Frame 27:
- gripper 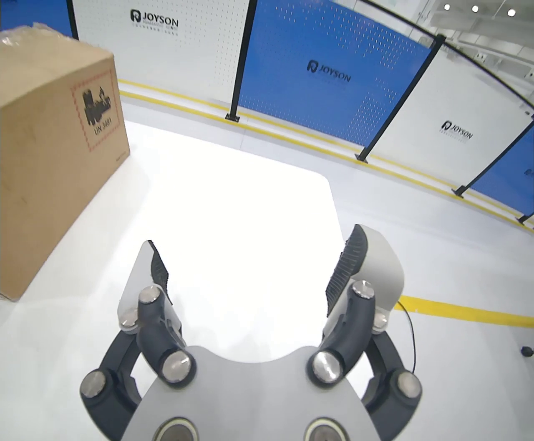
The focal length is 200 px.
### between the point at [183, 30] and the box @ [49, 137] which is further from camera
the point at [183, 30]

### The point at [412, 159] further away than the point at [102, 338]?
yes

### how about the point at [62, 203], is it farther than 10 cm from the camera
yes

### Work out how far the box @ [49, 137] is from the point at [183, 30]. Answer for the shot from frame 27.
206.7 cm

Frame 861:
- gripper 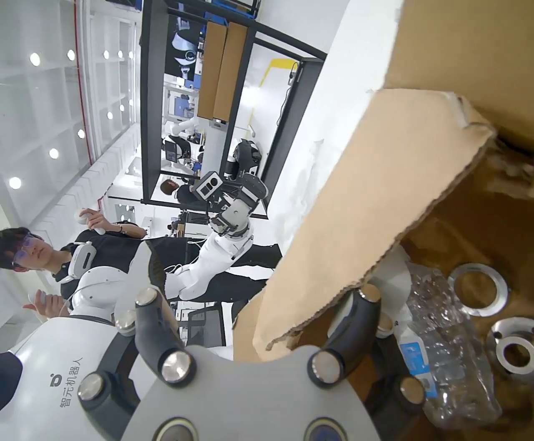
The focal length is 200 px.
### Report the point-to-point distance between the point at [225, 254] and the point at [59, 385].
39.4 cm

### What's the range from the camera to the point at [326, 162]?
43.4 cm

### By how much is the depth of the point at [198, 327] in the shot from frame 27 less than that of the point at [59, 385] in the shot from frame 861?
6.9 cm

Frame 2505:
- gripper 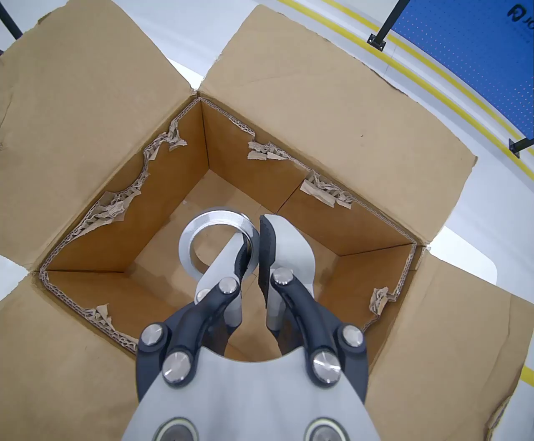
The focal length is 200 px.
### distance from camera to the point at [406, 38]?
134.9 cm

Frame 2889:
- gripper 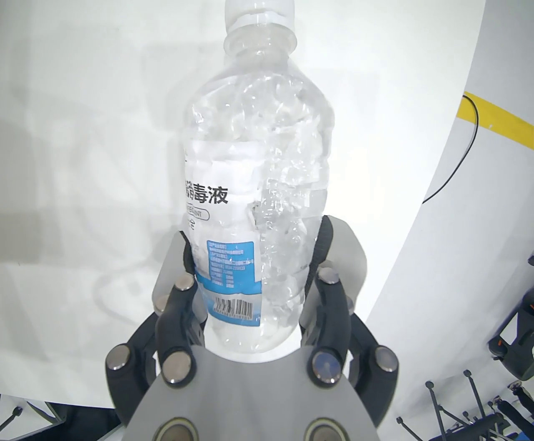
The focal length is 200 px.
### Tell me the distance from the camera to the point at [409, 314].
106.8 cm

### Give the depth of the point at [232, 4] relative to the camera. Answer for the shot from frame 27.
143.7 cm

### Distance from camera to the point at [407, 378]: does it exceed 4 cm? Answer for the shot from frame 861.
yes

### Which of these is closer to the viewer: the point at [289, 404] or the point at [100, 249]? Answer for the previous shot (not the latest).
the point at [289, 404]

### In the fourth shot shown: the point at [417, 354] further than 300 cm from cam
no

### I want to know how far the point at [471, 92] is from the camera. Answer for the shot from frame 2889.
68.5 cm

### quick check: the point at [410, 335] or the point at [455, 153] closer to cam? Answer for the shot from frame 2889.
the point at [455, 153]

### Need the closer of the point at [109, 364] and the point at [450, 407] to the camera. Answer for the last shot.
the point at [109, 364]

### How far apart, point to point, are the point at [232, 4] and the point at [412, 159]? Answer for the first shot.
232.5 cm

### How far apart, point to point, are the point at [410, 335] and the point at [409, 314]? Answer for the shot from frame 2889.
19.2 cm

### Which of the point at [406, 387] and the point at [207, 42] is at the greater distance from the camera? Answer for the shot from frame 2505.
the point at [207, 42]

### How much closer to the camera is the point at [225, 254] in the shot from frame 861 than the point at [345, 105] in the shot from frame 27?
132.7 cm

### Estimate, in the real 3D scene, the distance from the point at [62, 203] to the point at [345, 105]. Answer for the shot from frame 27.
226.8 cm

